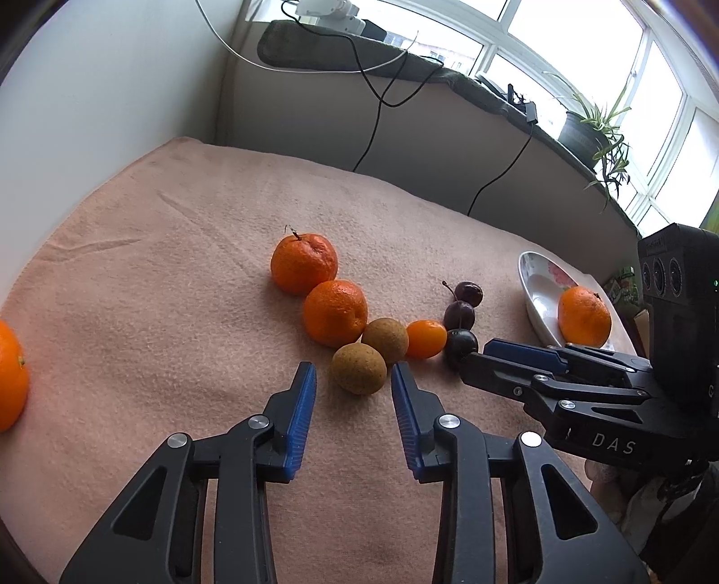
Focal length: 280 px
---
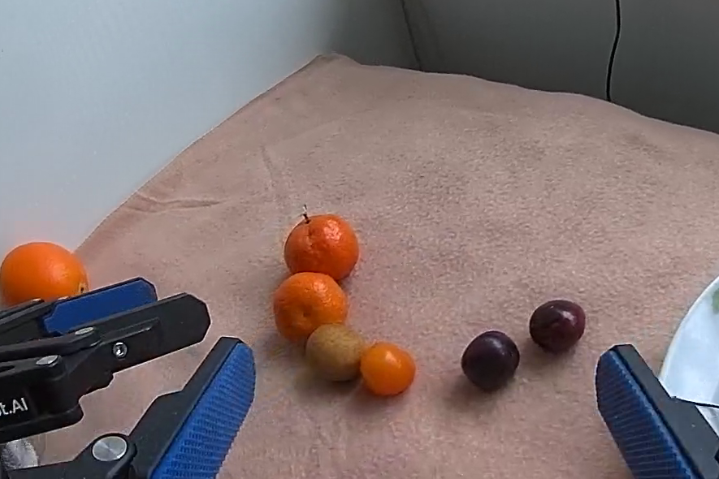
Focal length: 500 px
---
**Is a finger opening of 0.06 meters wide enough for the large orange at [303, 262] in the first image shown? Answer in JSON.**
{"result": true}

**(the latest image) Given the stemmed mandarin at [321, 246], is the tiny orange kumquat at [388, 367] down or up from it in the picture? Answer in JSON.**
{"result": "down"}

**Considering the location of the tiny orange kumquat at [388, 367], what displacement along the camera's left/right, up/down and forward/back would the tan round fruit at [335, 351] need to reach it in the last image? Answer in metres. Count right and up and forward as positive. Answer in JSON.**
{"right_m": 0.024, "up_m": -0.004, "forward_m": -0.010}

